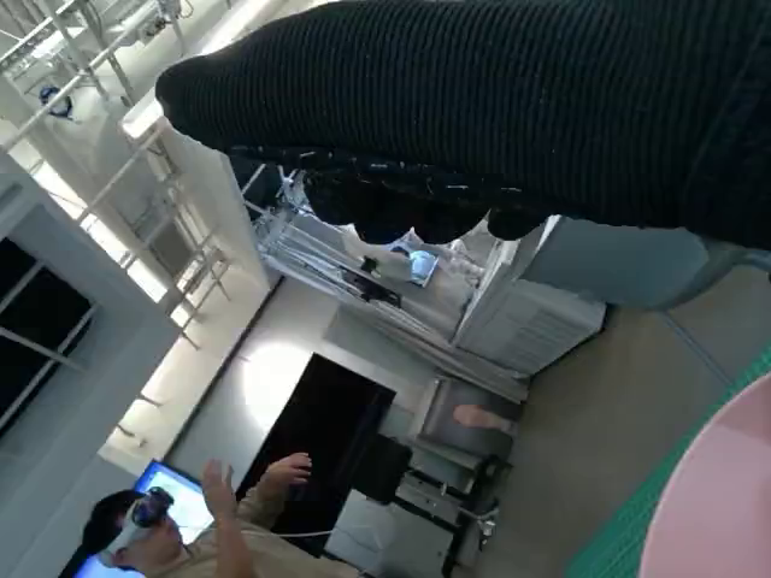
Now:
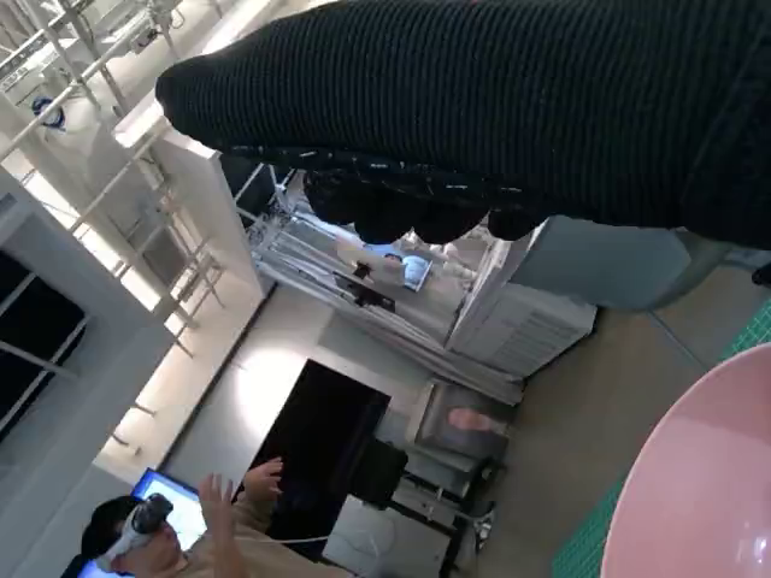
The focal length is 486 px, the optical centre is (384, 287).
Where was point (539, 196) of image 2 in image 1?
on the gripper
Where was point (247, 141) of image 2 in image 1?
on the gripper
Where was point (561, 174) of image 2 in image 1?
on the gripper
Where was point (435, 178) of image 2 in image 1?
on the gripper
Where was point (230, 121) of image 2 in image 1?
on the gripper
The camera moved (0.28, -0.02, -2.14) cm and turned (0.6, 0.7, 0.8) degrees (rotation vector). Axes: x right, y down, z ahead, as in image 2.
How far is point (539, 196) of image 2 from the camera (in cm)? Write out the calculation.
In image 1: it moves with the camera, so can't triangulate
Estimated depth ≈ 7.8 cm
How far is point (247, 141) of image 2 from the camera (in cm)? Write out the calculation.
In image 1: it moves with the camera, so can't triangulate
Estimated depth ≈ 9.3 cm
